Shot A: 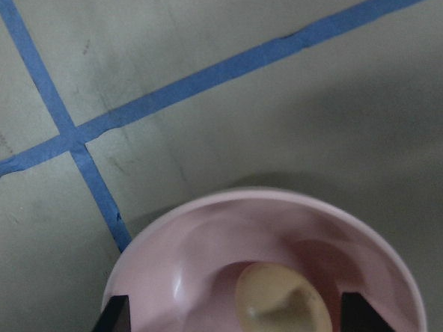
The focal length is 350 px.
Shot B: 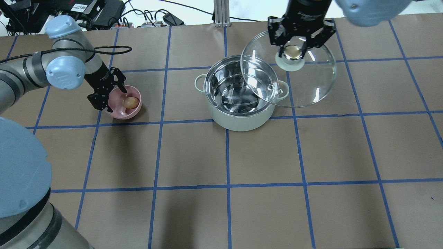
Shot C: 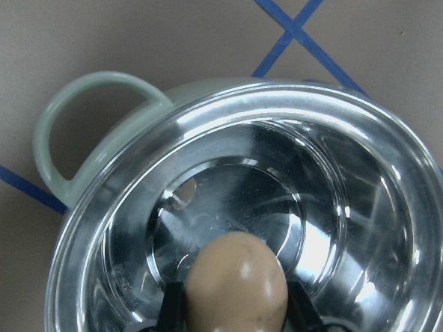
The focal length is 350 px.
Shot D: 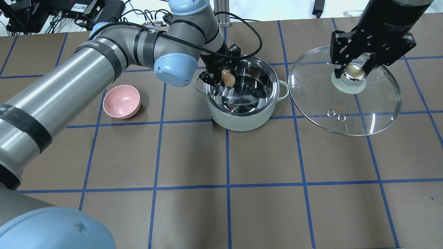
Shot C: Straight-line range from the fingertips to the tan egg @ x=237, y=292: three centimetres.
